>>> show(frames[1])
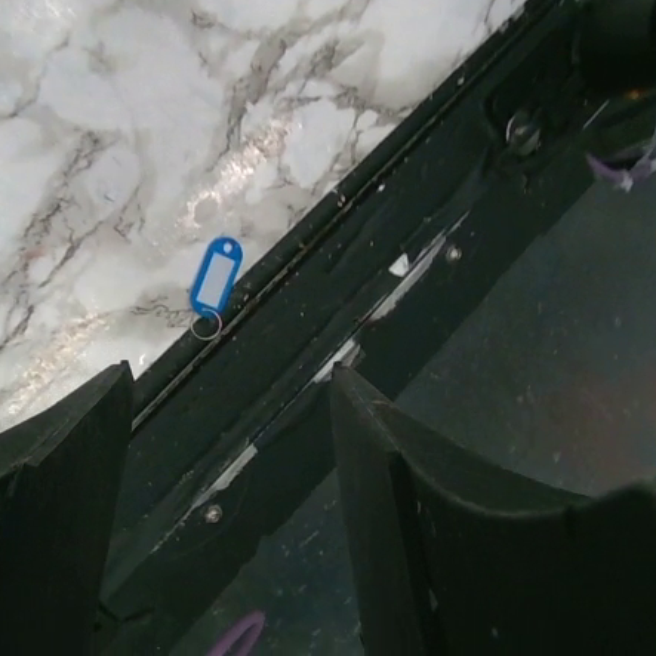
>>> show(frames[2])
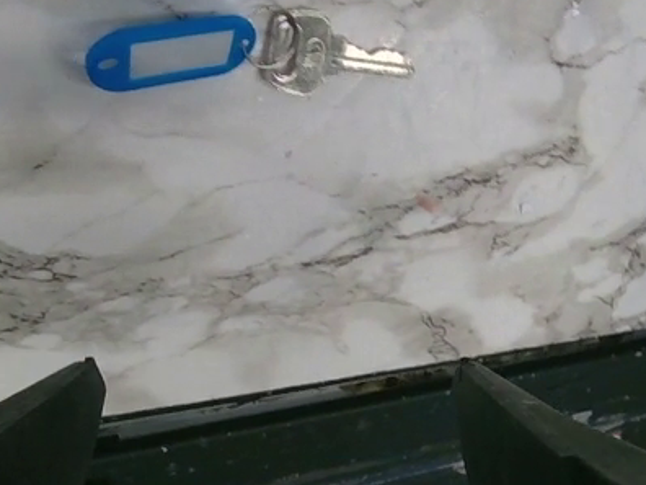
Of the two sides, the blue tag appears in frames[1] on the left.
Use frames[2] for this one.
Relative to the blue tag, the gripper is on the right.
